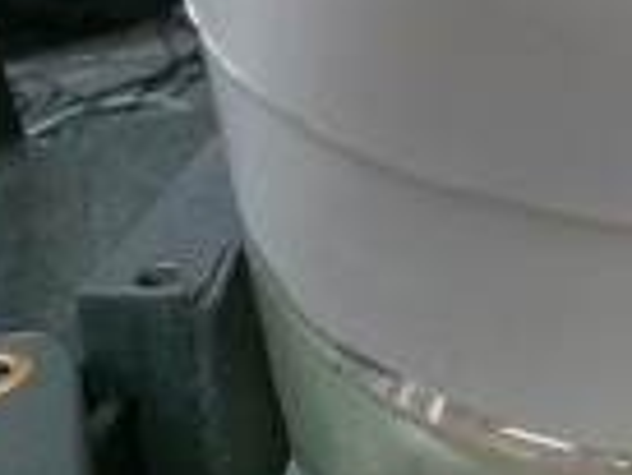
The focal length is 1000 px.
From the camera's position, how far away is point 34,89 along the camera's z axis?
2.127 meters

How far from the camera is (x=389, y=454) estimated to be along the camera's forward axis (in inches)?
2.92

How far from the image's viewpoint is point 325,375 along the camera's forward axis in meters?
0.076

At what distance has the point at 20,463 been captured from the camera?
6.9cm

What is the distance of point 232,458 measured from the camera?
0.280 ft

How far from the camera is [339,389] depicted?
0.246 feet

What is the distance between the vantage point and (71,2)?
84.67 inches

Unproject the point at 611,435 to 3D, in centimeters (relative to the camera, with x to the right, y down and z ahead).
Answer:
(1.8, 1.2, 6.1)

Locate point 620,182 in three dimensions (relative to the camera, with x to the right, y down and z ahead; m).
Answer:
(0.015, -0.003, 0.048)

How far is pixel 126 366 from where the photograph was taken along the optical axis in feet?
0.270

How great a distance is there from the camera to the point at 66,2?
7.044 ft
